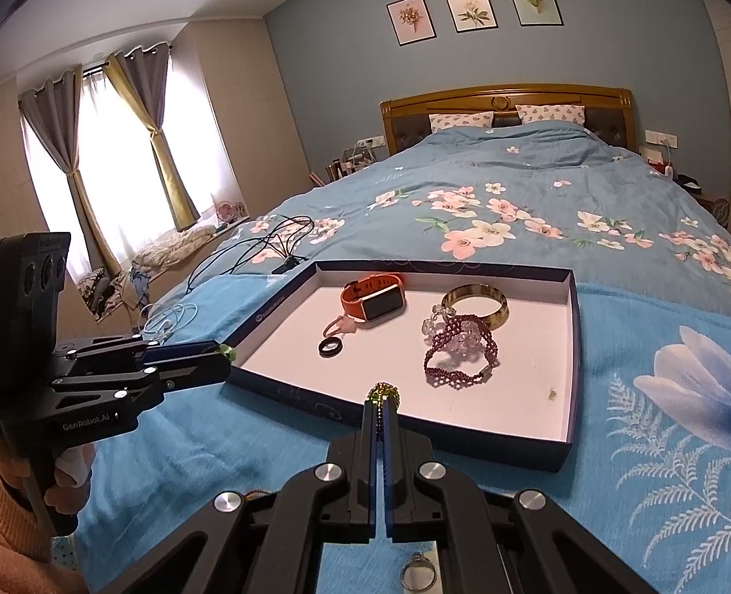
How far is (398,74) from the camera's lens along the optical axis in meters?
2.013

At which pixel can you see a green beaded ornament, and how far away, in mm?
[383,391], 126 mm

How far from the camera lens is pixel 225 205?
97.14 inches

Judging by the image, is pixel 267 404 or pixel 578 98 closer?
pixel 267 404

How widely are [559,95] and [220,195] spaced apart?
8.868 feet

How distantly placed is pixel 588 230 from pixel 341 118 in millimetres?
2446

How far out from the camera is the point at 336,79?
226.5cm

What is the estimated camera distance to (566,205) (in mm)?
736

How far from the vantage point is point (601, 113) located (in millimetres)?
1332

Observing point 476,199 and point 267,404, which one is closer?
point 267,404

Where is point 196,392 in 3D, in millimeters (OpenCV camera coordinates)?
(-175, 93, 286)

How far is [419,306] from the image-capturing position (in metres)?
0.313

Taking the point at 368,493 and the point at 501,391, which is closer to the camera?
the point at 368,493

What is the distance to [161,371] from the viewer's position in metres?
0.152

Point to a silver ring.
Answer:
[416,571]

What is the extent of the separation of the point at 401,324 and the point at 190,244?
2235 mm

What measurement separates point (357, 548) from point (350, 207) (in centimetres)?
104.8

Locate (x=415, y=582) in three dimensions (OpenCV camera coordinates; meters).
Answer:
(0.024, 0.139, 0.110)

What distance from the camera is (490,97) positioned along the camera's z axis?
1723mm
